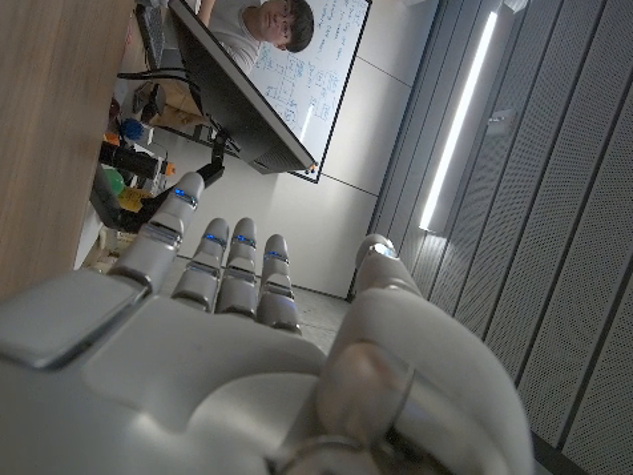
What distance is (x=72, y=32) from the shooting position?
0.904 ft

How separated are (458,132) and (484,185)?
33.1cm

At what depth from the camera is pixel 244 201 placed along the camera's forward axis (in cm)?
217.1

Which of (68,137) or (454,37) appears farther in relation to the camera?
(454,37)

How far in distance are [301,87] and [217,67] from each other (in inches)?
60.99

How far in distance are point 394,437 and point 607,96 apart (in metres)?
1.74

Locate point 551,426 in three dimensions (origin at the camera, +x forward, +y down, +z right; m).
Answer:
(1.147, 0.654, 0.872)

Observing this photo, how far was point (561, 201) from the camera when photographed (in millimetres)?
1310

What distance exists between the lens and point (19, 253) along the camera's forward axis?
273 millimetres

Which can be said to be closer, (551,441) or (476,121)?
(551,441)

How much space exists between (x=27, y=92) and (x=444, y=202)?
1.88m

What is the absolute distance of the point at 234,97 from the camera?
613mm

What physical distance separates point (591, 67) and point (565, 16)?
0.34 meters

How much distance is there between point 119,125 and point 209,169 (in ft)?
0.99

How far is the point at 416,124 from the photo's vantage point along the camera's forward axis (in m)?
2.32

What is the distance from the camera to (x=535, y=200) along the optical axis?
1409 millimetres

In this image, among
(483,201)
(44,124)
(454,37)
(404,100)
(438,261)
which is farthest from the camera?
(404,100)

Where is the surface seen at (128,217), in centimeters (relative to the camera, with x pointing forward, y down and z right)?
(67.1, -4.3, -44.8)

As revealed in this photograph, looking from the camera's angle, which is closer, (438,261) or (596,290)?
(596,290)

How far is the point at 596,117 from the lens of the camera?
1274 mm

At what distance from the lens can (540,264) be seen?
4.337ft

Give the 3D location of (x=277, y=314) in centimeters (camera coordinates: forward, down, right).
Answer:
(12.2, 3.0, -1.7)

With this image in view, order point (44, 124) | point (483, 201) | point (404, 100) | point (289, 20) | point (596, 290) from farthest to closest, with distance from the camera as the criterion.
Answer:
1. point (404, 100)
2. point (483, 201)
3. point (289, 20)
4. point (596, 290)
5. point (44, 124)
